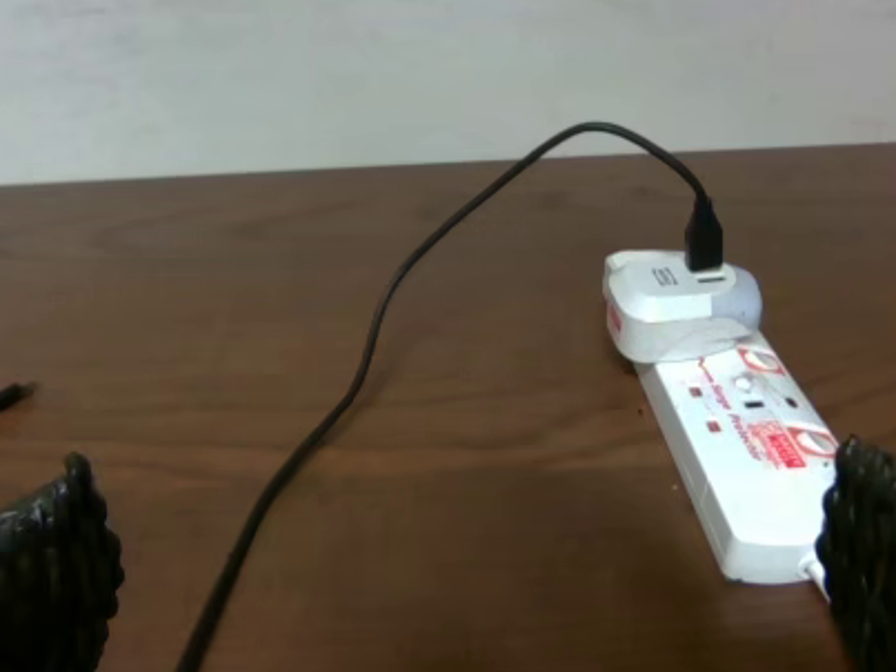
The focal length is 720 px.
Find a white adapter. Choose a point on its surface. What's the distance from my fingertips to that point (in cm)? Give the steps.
Where the fingertips would meet: pixel (452, 537), depth ≈ 9.5 cm
White adapter: pixel (750, 439), depth ≈ 29.6 cm
Ahead = object depth − fingertip depth = 29.6 − 9.5 = 20.1 cm
Right of the fingertips ≈ 12.2 cm
Down from the fingertips ≈ 3.4 cm
Distance = √(ahead² + right² + down²) = √(20.1² + 12.2² + 3.4²) = 23.8 cm
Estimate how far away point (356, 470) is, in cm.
32.5
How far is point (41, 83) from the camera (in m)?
0.57
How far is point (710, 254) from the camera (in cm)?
34.4
